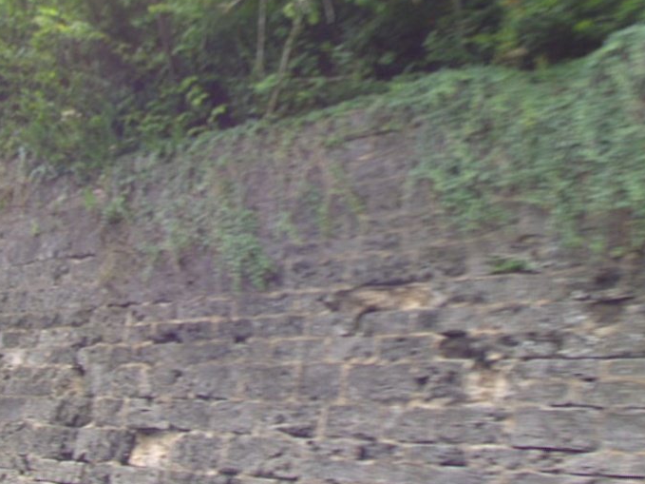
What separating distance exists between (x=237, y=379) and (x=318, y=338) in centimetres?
81

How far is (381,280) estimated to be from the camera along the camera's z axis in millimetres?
7039

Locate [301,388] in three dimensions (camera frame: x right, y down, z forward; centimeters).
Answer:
(-16, 108, 711)

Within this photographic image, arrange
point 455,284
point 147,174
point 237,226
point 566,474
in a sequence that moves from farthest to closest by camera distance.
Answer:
point 147,174
point 237,226
point 455,284
point 566,474

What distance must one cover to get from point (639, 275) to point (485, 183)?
1.31 m

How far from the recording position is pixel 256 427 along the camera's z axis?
23.6ft

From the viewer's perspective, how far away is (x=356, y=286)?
282 inches

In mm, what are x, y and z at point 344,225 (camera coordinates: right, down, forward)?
(156, -111, 7382)

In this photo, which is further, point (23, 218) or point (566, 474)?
point (23, 218)

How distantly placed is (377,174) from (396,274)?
2.70 feet

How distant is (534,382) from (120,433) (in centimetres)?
375

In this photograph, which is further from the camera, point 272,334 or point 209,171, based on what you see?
point 209,171

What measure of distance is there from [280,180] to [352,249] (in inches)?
39.8

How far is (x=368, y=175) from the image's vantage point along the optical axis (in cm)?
743

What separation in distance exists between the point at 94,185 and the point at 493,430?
4.80 m

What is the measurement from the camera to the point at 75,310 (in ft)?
29.6

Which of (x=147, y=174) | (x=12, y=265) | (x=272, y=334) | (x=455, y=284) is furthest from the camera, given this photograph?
(x=12, y=265)

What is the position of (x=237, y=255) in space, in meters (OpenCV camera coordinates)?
(-0.71, 0.11, 7.77)

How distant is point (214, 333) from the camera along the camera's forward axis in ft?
25.6

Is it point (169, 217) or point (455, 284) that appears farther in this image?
point (169, 217)

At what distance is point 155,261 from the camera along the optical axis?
841 cm

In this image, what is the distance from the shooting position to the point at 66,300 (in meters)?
9.14

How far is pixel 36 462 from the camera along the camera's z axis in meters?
8.56
